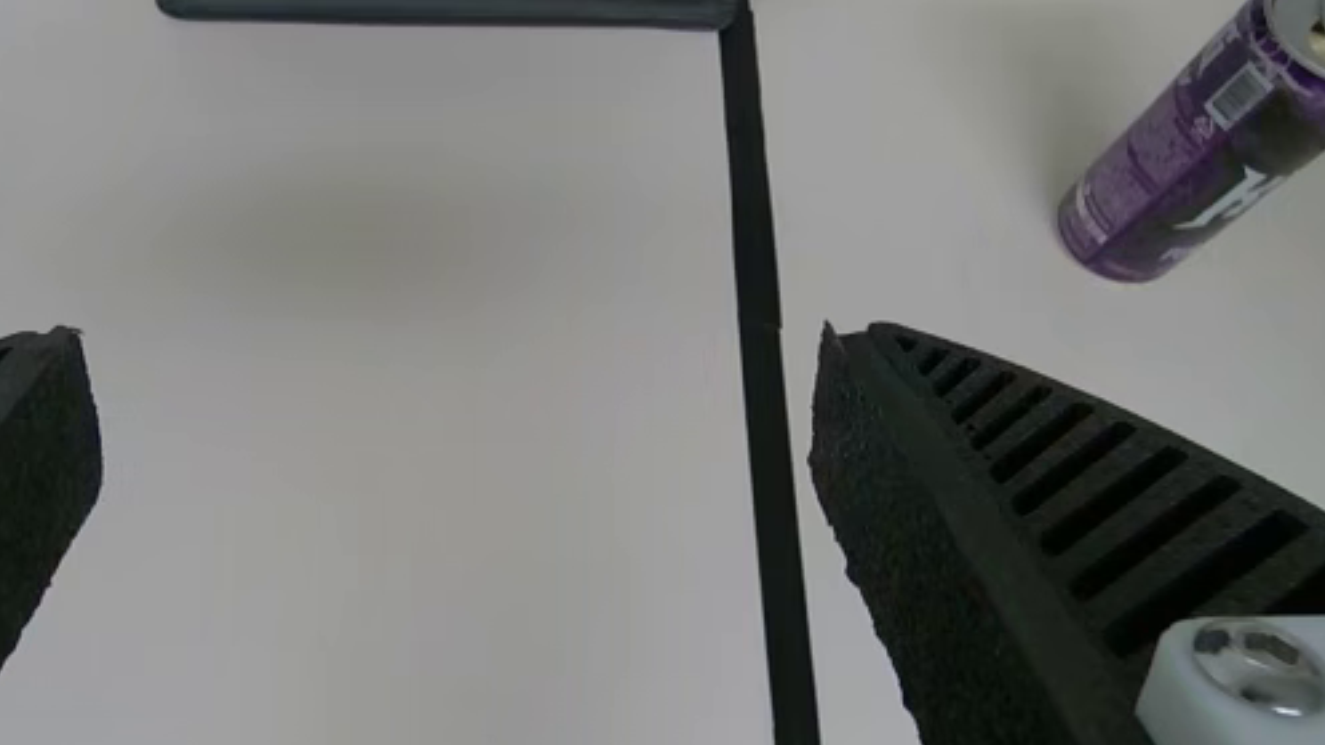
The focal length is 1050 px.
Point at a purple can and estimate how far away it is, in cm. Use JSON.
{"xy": [1291, 76], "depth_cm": 35.3}
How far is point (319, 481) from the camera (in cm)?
43.7
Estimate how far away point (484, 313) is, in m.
0.47
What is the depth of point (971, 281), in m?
0.48
